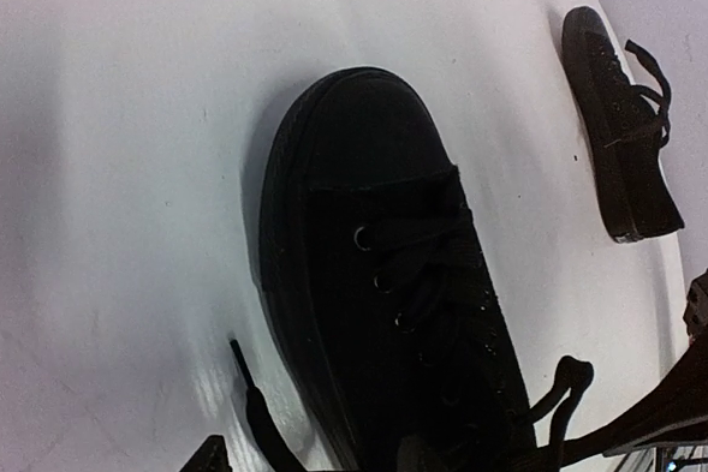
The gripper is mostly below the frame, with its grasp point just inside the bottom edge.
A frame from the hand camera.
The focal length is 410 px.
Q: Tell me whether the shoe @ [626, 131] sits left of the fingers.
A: No.
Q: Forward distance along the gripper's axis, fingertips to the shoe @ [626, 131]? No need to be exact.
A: About 0.24 m.
